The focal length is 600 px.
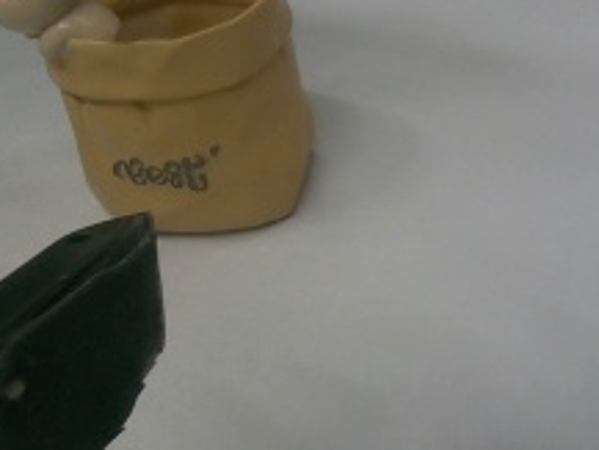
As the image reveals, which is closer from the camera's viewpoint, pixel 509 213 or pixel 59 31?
pixel 59 31

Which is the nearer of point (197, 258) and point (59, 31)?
point (59, 31)

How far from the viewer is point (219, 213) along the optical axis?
211 millimetres

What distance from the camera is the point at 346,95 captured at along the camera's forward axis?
27.5cm

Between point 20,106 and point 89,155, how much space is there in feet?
0.458

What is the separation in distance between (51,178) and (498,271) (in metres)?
0.192

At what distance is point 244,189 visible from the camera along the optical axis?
0.673ft

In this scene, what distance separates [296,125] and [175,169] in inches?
1.73

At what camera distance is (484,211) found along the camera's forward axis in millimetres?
204

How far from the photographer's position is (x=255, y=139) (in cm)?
19.6

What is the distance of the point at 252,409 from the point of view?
170 mm

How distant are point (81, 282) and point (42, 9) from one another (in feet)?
0.419

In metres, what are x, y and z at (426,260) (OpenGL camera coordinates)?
(0.042, -0.012, -0.194)

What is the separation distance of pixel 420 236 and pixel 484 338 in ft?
0.152

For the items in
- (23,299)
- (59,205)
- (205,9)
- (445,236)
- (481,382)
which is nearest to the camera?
(23,299)

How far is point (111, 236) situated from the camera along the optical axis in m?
0.082

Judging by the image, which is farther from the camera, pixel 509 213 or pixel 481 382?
pixel 509 213

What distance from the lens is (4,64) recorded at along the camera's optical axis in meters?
0.366

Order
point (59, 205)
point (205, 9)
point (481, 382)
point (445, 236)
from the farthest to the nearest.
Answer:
point (59, 205) → point (205, 9) → point (445, 236) → point (481, 382)

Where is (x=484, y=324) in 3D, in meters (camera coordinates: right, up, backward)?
(0.055, -0.029, -0.172)

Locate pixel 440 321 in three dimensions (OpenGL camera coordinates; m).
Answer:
(0.042, -0.029, -0.176)

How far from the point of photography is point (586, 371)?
0.504ft

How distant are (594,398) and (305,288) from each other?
0.093 m
